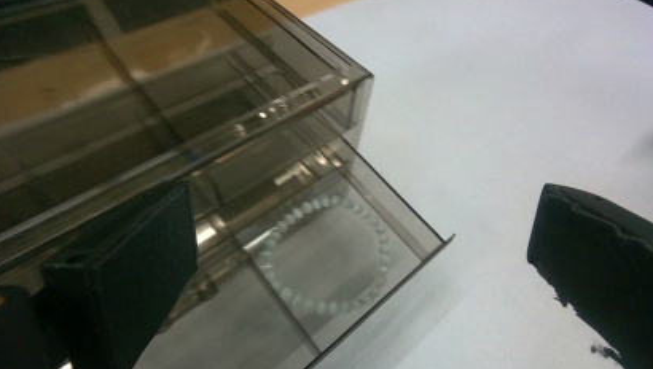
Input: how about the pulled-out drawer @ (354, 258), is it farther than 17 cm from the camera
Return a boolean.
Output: true
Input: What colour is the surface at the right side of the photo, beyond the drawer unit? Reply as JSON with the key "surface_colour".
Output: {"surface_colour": "white"}
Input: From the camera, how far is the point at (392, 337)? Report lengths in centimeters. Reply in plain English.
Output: The point at (392, 337) appears at a camera distance of 19.1 cm.
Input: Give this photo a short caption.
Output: Beaded bracelet in a clear drawer
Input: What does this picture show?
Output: A wrist or gripper camera's view between two dark jaws shows a see-through plastic drawer unit with one drawer pulled out and a ring of pale beads inside it.
